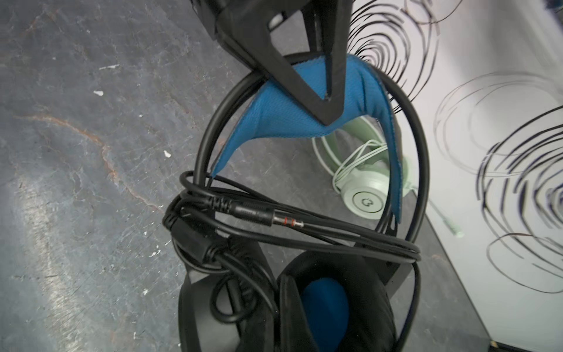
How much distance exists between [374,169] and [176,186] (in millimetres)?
319

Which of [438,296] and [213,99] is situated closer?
[213,99]

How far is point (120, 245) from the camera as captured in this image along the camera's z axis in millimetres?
234

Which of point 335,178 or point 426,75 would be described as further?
point 426,75

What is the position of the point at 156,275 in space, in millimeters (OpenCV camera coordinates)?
(-146, 115, 240)

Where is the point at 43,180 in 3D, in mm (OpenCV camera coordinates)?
(-262, 6, 222)

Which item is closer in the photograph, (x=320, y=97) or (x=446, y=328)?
(x=320, y=97)

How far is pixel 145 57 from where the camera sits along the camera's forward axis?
31.4 centimetres

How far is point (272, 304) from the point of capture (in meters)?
0.07

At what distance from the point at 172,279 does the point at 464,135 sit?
62.7 cm

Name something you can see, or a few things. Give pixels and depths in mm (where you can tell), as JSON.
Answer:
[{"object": "ear cups", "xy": [335, 304]}, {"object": "jack plug", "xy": [286, 221]}, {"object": "blue headband padding", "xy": [274, 122], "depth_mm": 121}, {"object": "black cord", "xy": [350, 240]}]

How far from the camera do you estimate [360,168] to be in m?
0.35

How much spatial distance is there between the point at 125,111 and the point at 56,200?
129 millimetres

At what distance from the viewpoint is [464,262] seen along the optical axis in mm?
507

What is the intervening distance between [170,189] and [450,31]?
622mm

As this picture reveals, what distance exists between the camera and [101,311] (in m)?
0.21

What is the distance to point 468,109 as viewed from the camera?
42.9 cm

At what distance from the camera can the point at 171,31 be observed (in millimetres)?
349
